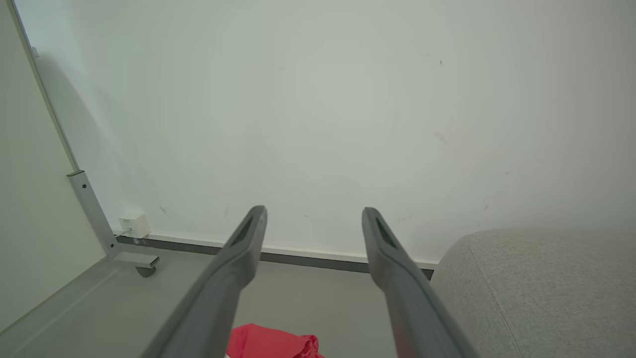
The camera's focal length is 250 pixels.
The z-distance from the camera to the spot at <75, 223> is 71.6cm.
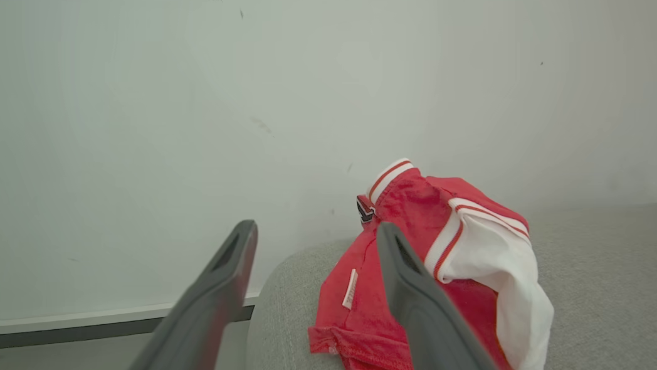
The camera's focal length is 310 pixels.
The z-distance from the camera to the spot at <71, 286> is 53.6cm.
